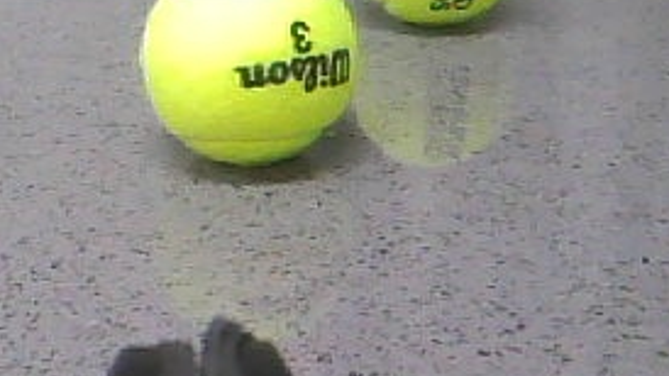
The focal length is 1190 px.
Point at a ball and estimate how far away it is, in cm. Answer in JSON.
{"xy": [250, 37], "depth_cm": 34.6}
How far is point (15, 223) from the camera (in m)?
0.36
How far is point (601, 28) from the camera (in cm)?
49.9
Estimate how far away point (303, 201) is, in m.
0.36
